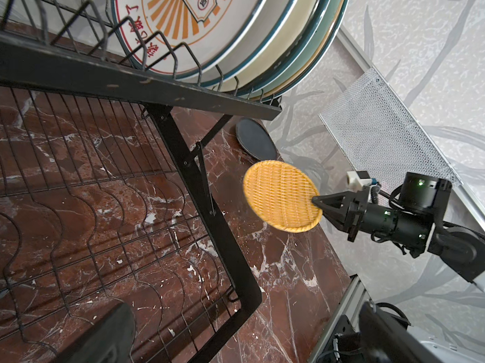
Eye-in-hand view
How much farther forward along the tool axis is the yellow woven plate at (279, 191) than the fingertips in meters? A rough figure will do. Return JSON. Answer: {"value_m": 0.39}
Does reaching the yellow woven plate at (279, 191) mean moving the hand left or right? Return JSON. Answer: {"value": "right"}
